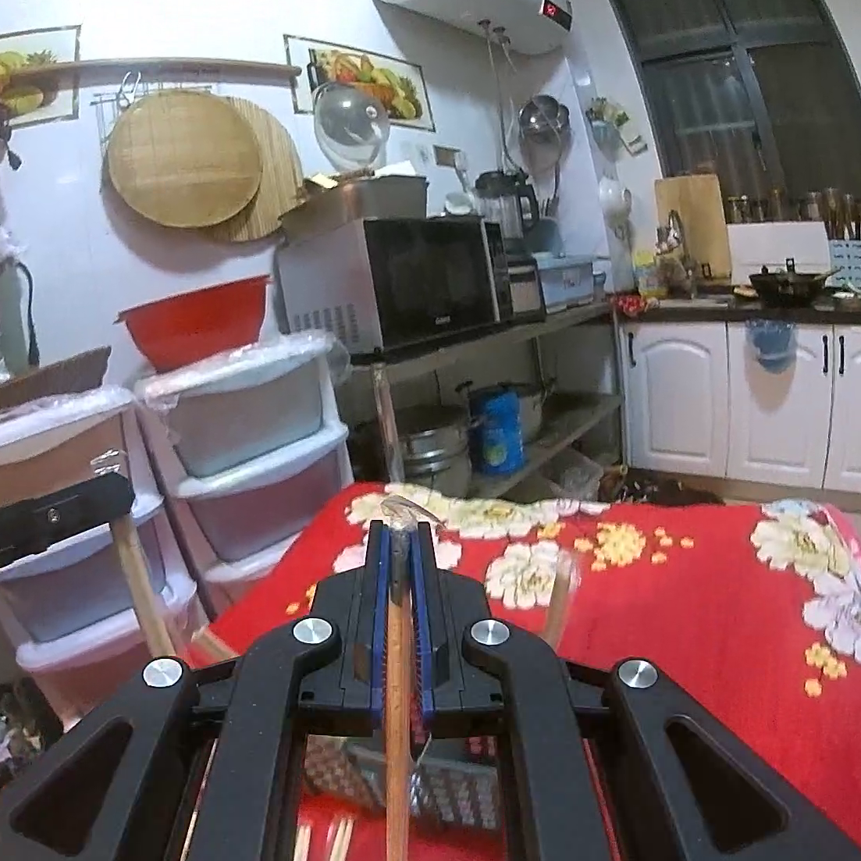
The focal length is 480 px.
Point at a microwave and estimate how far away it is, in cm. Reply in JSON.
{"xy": [392, 288], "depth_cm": 90.3}
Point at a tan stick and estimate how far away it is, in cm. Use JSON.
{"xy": [127, 542], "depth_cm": 16.4}
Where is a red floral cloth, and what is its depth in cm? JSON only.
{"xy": [760, 609], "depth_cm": 34.5}
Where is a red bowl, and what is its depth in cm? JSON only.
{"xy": [188, 327], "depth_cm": 71.0}
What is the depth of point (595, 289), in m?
1.647
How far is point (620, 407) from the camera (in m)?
1.684
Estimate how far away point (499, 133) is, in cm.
170.1
